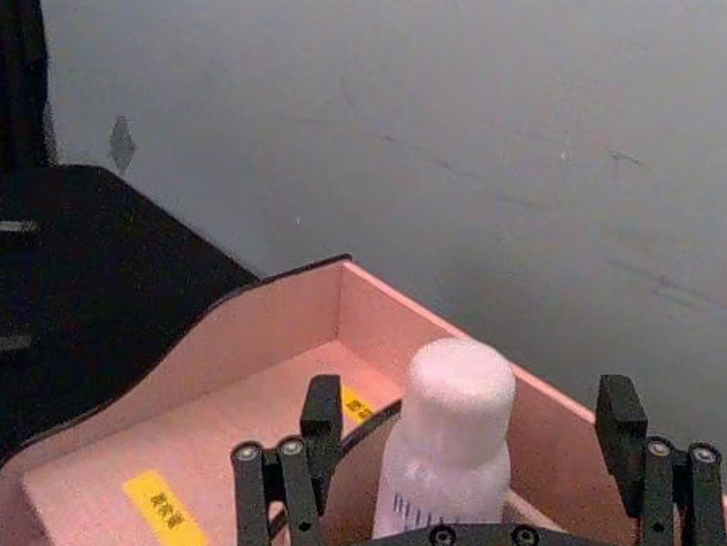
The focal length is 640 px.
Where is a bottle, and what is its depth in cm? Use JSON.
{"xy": [448, 445], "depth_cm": 19.4}
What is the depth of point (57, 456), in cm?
27.8
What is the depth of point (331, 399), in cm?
15.0
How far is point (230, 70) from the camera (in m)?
0.575
